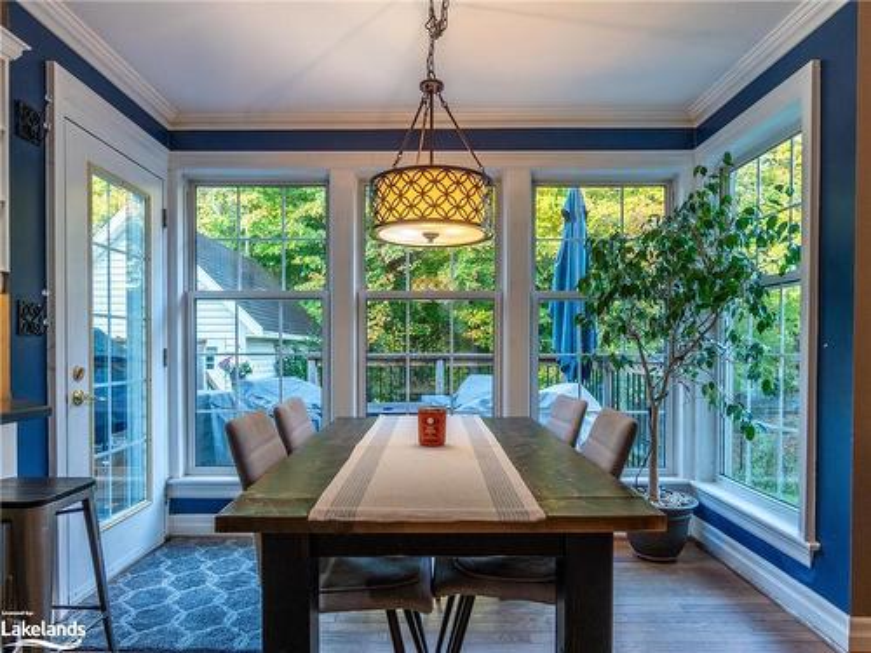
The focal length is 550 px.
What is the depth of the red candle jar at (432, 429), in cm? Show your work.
Edge pixels: (432, 406), (432, 447)
Actual size: about 14.8 cm
Size in the image = 447 - 406 = 41 px
Distance = focal length * actual size / size in the image = 550 * 14.8 / 41 = 198.5 cm
